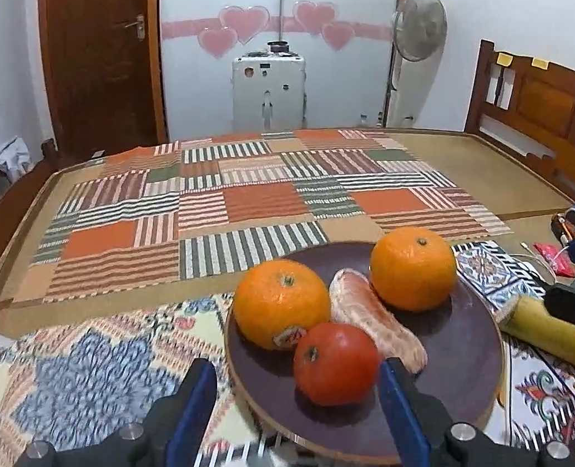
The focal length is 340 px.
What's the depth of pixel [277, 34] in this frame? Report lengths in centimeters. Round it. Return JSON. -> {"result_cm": 179}
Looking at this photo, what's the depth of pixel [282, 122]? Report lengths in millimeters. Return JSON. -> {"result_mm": 1718}
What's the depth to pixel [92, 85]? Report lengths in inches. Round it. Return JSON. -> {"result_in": 82}
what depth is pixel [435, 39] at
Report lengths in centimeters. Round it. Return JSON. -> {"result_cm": 152}
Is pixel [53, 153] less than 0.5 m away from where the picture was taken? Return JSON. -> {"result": false}
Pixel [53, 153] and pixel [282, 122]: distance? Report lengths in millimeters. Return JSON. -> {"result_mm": 1114}
